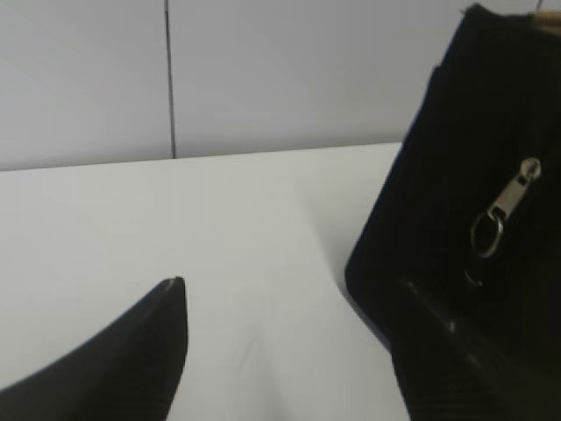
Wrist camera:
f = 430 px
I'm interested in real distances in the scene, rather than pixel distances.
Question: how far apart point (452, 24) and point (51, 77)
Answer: approximately 40.5 cm

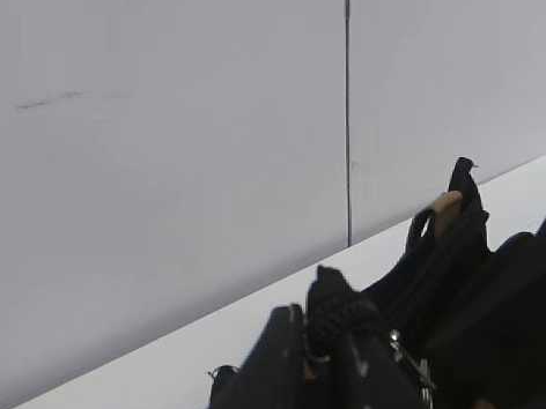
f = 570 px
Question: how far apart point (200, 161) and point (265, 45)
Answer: approximately 11.1 cm

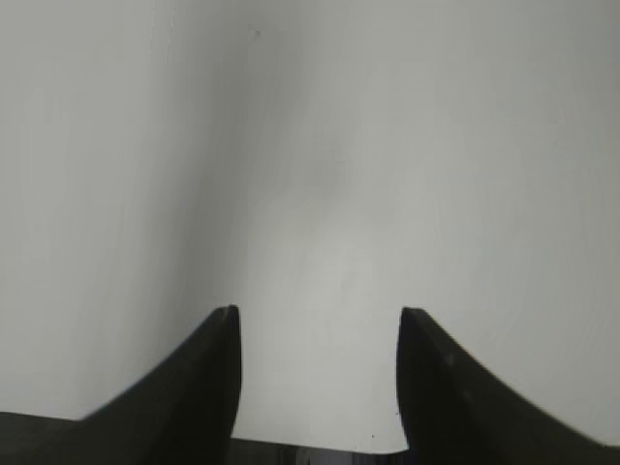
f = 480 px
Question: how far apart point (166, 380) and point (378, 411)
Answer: approximately 27.1 cm

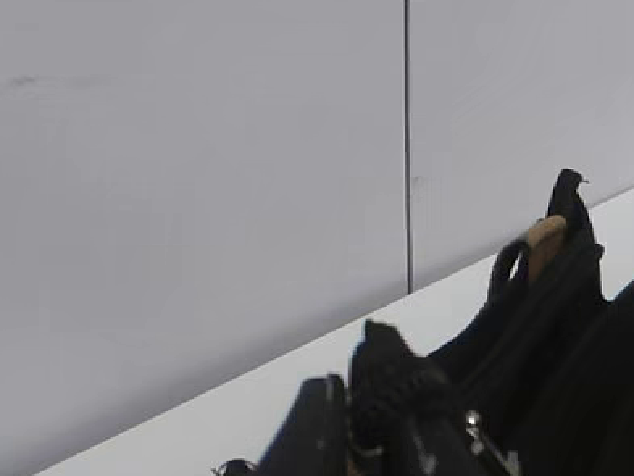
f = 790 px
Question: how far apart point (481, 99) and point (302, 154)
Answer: approximately 15.9 cm

